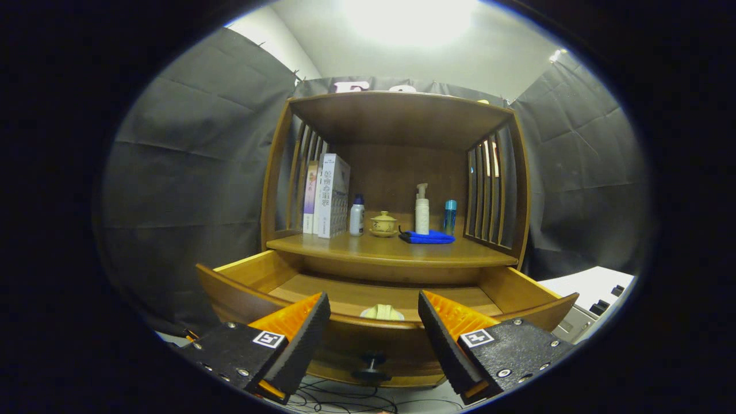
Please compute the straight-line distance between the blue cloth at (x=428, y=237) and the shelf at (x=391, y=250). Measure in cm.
about 15.2 cm
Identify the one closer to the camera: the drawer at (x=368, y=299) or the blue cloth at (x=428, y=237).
the drawer
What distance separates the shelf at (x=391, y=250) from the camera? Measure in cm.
about 39.4 cm
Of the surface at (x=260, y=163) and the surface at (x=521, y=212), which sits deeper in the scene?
the surface at (x=260, y=163)
